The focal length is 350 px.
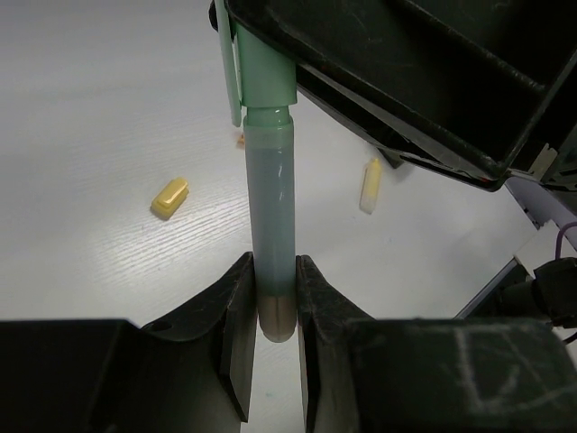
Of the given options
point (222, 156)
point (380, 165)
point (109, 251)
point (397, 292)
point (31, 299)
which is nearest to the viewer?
point (31, 299)

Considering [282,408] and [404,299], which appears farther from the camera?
[404,299]

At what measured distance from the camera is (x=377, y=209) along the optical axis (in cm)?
52.3

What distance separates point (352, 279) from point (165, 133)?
0.292 metres

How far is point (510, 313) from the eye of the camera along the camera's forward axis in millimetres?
519

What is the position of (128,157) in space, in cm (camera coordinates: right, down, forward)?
(-18.0, -7.1, 38.9)

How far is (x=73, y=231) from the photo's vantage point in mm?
334

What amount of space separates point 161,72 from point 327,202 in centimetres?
27.7

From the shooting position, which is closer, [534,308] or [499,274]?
[534,308]

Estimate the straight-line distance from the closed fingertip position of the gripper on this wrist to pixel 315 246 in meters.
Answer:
0.302

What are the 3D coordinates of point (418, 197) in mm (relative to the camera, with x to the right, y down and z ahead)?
(209, -40, 576)

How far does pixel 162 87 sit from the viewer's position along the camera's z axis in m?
0.446

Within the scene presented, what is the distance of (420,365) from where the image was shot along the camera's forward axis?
0.106 ft

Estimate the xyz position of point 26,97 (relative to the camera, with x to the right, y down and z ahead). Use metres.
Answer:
(-0.279, -0.130, 0.367)

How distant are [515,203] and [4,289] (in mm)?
807

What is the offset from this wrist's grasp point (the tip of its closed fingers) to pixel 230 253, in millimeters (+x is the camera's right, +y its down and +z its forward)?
(-62, 19, 246)

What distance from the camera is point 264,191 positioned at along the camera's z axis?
100 millimetres

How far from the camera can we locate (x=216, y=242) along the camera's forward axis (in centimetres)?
39.4

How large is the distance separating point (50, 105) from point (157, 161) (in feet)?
0.405

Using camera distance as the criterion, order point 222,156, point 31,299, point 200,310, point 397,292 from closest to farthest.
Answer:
point 200,310 → point 31,299 → point 222,156 → point 397,292

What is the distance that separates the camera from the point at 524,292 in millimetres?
507

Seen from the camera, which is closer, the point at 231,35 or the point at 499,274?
the point at 231,35

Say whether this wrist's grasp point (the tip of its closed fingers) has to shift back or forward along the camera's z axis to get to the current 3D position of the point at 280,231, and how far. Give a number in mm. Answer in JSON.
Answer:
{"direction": "back", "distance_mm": 43}

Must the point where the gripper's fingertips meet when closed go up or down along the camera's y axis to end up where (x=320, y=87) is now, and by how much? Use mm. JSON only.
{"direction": "up", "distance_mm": 57}

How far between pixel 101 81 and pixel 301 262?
1.330 feet

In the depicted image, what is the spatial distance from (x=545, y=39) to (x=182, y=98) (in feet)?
1.425

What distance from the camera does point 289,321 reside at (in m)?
0.078
